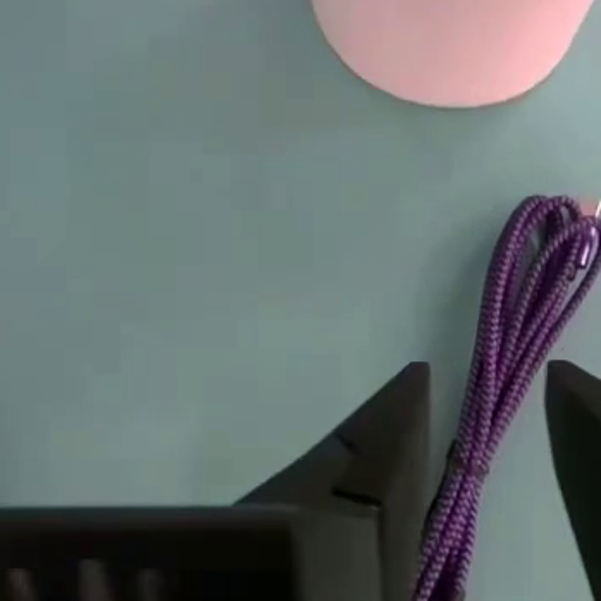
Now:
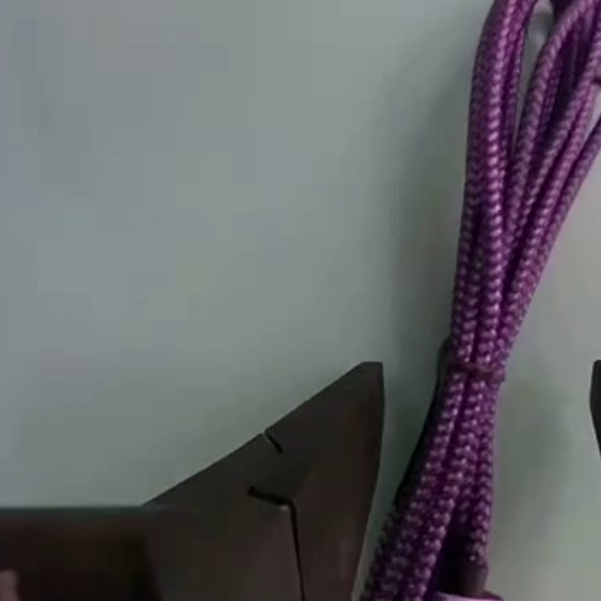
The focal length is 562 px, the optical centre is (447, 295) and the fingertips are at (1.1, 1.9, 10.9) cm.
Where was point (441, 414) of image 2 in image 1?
[446, 492]
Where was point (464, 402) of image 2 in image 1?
[460, 488]
